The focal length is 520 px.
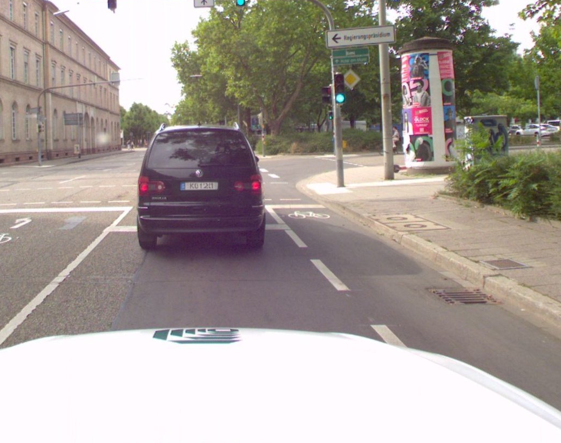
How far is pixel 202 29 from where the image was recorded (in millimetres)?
34607

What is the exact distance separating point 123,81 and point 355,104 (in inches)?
916

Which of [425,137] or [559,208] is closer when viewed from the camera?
[559,208]

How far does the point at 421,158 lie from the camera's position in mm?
16987

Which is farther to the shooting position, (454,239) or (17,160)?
(17,160)

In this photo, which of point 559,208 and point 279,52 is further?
point 279,52

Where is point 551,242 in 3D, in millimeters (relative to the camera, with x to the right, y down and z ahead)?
(3131, 178, 7042)

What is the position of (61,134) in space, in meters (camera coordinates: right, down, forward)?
(-20.29, -7.67, 45.17)

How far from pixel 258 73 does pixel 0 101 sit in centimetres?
1812

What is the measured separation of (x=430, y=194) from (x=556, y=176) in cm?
390

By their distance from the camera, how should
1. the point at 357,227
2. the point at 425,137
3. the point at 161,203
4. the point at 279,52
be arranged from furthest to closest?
the point at 279,52
the point at 425,137
the point at 357,227
the point at 161,203

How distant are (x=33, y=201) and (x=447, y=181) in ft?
31.4

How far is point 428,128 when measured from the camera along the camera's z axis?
1670cm

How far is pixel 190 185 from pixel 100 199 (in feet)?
23.2

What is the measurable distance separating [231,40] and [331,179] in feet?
72.8

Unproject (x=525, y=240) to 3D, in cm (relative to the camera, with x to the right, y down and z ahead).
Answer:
(293, 17, 728)

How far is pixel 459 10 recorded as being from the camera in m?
34.6

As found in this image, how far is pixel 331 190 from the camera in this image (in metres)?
14.5

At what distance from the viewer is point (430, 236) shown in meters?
7.82

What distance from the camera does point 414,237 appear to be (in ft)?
25.5

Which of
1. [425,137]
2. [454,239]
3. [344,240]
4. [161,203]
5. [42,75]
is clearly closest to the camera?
[161,203]

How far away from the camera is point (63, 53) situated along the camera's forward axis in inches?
1795

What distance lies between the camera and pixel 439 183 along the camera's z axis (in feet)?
47.0
